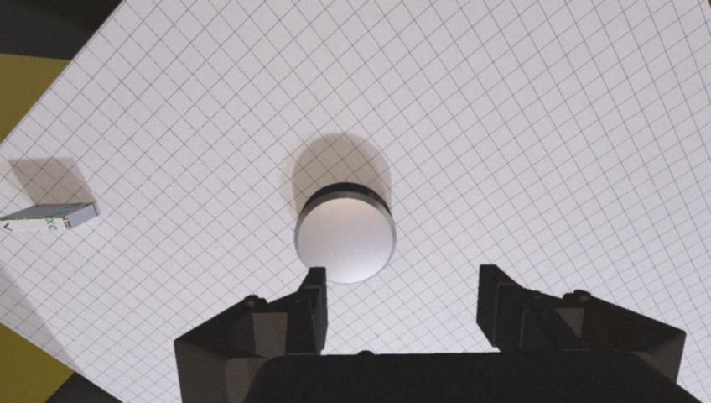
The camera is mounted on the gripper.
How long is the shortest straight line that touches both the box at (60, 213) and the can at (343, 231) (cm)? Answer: 18 centimetres
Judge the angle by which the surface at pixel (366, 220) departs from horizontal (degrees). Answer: 0 degrees
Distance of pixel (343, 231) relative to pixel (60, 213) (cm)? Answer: 23 centimetres
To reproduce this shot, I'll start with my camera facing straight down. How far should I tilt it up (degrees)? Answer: 20 degrees
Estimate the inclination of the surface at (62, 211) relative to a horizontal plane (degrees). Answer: 89 degrees
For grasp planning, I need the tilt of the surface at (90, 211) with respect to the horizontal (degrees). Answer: 90 degrees
